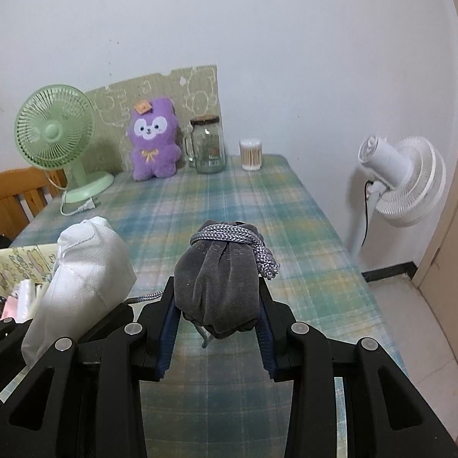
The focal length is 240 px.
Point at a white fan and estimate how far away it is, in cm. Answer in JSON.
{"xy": [409, 172], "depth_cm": 47.5}
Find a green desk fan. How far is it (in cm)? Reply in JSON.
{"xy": [55, 122], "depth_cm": 41.2}
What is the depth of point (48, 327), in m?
0.084
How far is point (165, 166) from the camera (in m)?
0.591
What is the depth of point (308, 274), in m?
0.285
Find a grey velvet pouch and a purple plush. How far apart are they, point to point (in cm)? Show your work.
Grey velvet pouch: pixel (216, 274), depth ≈ 10.3 cm
Purple plush: pixel (155, 153), depth ≈ 56.9 cm
Gap across the image ≈ 25.4 cm
Depth gap = 56.9 − 10.3 = 46.6 cm
Distance = √(gap across the image² + depth gap²) = √(25.4² + 46.6²) = 53.1 cm
